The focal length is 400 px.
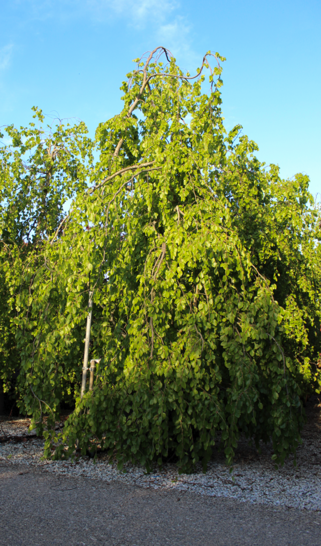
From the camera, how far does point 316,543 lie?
2.70 m

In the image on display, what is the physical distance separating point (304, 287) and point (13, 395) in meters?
5.07

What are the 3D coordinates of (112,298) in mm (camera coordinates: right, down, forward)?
(-495, 257, 4121)

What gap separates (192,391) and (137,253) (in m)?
1.57

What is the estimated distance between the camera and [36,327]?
532 cm

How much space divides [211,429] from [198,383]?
0.42 metres

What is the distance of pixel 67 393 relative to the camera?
6.41m

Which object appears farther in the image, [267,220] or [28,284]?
[267,220]

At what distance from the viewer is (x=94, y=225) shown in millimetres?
3852

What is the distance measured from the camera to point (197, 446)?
3803 millimetres

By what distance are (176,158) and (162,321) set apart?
1.61m

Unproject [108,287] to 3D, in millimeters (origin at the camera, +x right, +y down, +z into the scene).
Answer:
(-510, 143, 3980)

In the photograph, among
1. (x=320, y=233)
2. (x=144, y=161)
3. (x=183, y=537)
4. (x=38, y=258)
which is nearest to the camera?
(x=183, y=537)

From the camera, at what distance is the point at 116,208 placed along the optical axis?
3.85m

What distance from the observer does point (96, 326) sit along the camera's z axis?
4430 mm

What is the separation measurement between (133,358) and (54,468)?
62.3 inches

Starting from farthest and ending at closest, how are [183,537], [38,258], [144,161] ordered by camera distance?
[38,258], [144,161], [183,537]

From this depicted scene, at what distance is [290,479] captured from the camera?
404cm

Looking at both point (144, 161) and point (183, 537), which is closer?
point (183, 537)

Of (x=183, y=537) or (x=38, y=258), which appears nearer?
(x=183, y=537)

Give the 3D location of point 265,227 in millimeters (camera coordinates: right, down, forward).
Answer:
(1546, -672, 5953)

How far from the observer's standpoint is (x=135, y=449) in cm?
367

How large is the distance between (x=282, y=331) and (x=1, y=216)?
4.28 m
